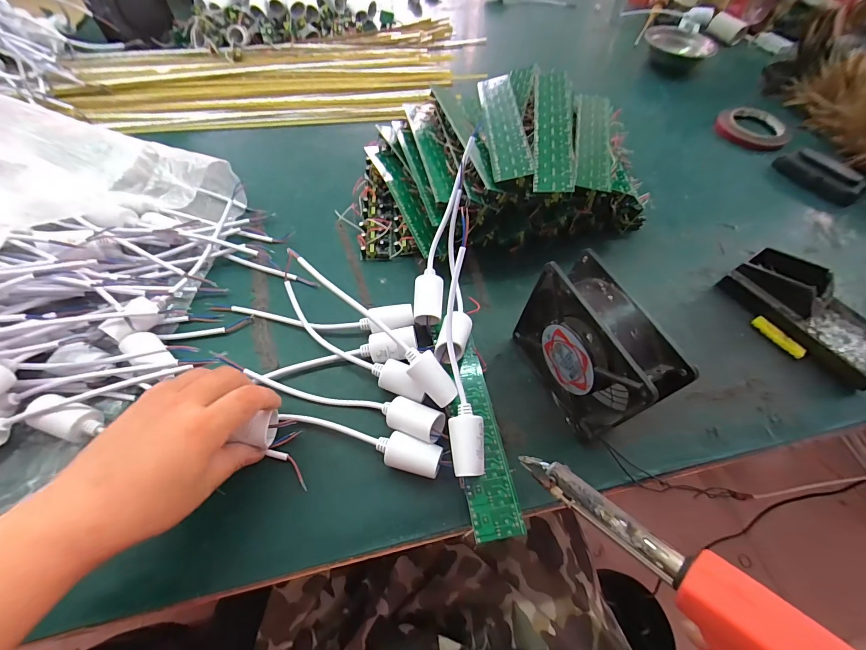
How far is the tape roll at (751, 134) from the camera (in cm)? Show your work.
Edge pixels: (717, 116), (789, 140)
Real span ≈ 12.5 cm
Span in the image = √((789 - 717)² + (140 - 116)²) = 76 px
Focal length ≈ 360 px
Distance = focal length × real span / span in the image = 360 × 12.5 / 76 = 59.2 cm
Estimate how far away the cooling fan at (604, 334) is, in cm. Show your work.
Edge pixels: (544, 265), (641, 412)
Real span ≈ 14.7 cm
Span in the image = √((641 - 544)² + (412 - 265)²) = 176 px
Distance = focal length × real span / span in the image = 360 × 14.7 / 176 = 30.1 cm
